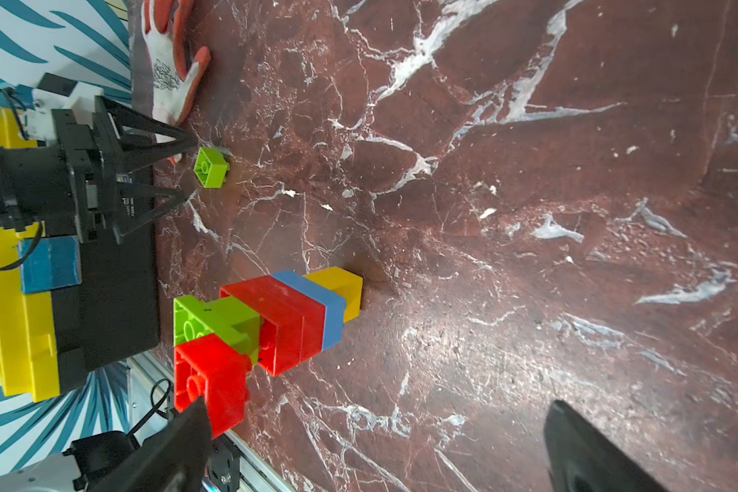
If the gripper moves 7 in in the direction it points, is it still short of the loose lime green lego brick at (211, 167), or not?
yes
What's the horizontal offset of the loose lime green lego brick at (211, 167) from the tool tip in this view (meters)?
0.186 m to the left
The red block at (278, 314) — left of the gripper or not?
yes
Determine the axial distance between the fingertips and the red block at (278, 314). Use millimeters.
96 mm
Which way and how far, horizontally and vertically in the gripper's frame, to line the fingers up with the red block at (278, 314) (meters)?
0.061 m to the left, then 0.048 m down
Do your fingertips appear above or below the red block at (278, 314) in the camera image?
below
